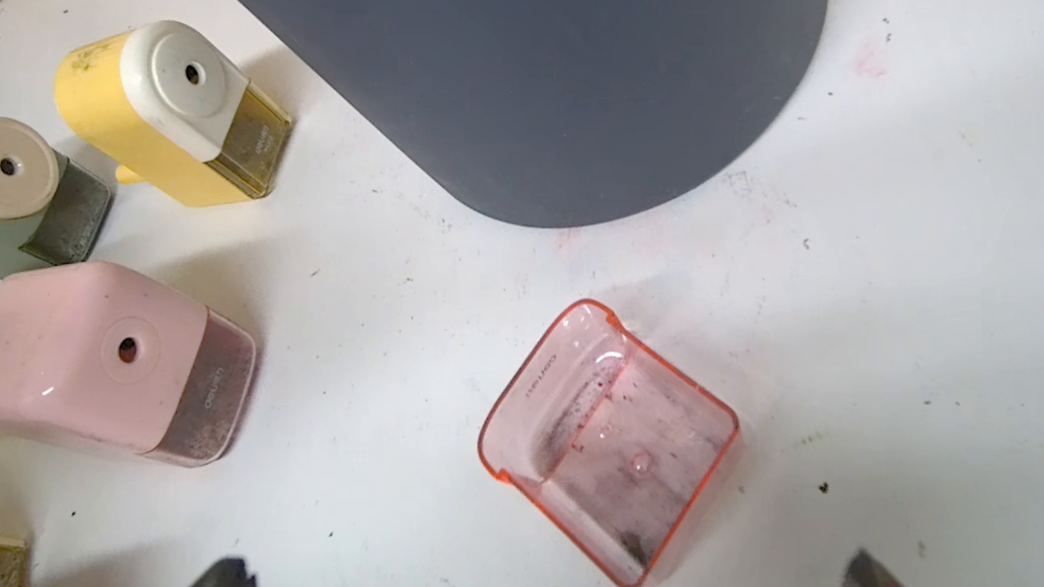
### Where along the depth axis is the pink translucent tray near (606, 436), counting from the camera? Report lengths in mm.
Somewhere near 217 mm.

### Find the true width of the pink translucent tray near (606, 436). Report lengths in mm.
Best guess: 70 mm.

